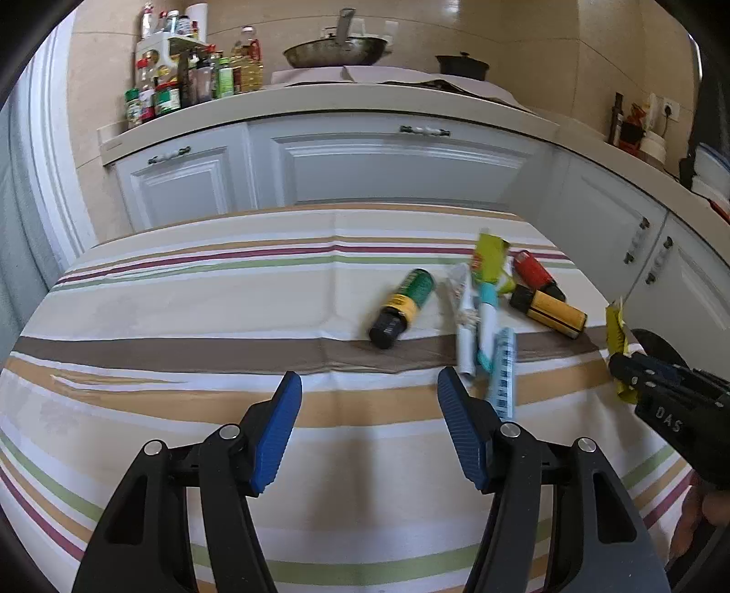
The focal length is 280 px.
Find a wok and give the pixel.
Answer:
(337, 48)

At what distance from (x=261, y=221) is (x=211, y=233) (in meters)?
0.066

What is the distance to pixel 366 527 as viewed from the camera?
0.324 feet

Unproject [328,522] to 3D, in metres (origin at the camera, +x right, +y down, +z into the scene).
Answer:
(-0.019, 0.100, 0.100)

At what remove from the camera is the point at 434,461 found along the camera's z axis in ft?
0.410

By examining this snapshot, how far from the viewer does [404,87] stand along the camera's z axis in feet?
1.472

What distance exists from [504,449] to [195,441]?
15.2 centimetres

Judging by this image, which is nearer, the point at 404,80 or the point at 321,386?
the point at 321,386

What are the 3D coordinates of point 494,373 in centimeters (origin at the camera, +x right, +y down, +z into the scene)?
(7.6, 4.0, 15.3)

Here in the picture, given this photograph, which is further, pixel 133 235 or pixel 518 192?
pixel 518 192

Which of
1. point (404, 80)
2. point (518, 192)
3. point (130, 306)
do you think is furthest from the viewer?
point (518, 192)

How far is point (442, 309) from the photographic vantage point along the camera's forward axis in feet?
0.692

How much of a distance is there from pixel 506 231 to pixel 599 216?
434mm

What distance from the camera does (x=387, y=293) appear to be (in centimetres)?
22.3

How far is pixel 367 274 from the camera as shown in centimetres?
24.0

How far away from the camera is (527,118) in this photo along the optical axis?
500mm

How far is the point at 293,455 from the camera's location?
0.410 feet

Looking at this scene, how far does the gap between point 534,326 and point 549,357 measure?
0.104 feet
